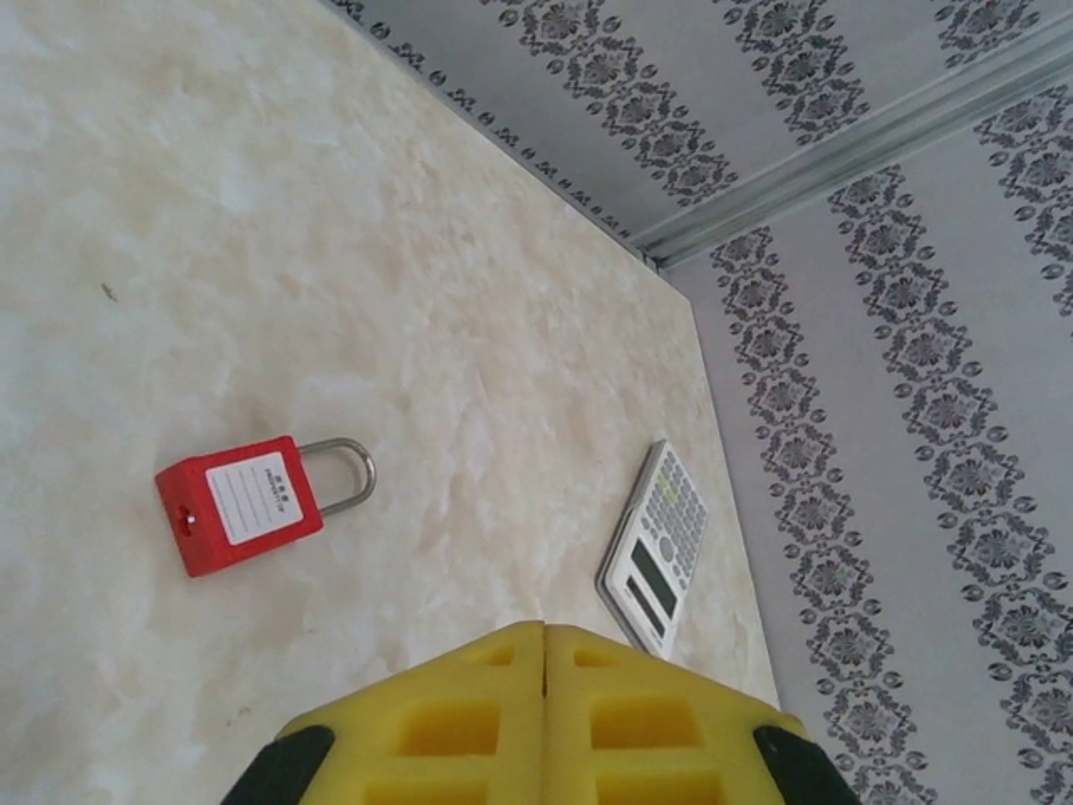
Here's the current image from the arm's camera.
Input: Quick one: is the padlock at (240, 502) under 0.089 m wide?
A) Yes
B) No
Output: A
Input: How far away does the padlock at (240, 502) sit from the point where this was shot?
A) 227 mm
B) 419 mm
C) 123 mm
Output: A
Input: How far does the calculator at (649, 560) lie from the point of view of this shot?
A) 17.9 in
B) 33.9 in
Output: A
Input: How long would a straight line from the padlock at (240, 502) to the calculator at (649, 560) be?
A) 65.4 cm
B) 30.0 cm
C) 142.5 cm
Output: B
